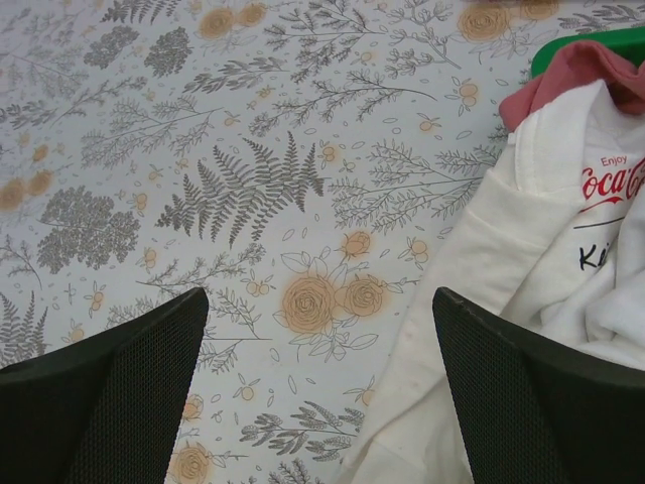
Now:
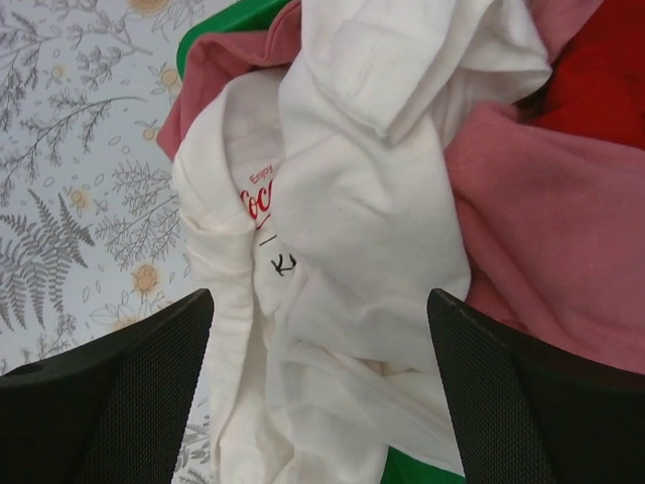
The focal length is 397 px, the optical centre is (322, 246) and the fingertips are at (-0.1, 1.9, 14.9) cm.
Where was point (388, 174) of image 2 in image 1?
out of view
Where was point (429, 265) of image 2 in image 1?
out of view
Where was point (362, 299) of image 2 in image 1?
out of view
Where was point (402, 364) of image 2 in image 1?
out of view
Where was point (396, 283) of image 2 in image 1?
out of view
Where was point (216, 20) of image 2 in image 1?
[595, 36]
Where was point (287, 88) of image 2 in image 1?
out of view
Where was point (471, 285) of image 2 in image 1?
out of view
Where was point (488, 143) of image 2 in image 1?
out of view
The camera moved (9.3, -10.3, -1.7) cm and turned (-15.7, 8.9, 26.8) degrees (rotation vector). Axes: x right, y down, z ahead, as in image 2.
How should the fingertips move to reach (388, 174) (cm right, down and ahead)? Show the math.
In image 1: out of view, so can't triangulate
Depth by eye ≈ 14.2 cm
Right of the camera = (x − centre x) × depth / focal length = (388 − 322) × 14.2 / 397 = 2.4 cm
Down from the camera = (y − centre y) × depth / focal length = (174 − 246) × 14.2 / 397 = -2.6 cm
From the fingertips = (right, down, depth) − fingertips = (2.4, -2.6, 14.2) − (-0.1, 1.9, 14.9) = (2.5, -4.5, -0.7) cm
Would closing now pinch that exact spot? no
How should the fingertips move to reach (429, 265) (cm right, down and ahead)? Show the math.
In image 1: out of view, so can't triangulate
Depth by eye ≈ 15.3 cm
Right of the camera = (x − centre x) × depth / focal length = (429 − 322) × 15.3 / 397 = 4.1 cm
Down from the camera = (y − centre y) × depth / focal length = (265 − 246) × 15.3 / 397 = 0.7 cm
From the fingertips = (right, down, depth) − fingertips = (4.1, 0.7, 15.3) − (-0.1, 1.9, 14.9) = (4.2, -1.2, 0.4) cm
Would closing now pinch that exact spot? maybe
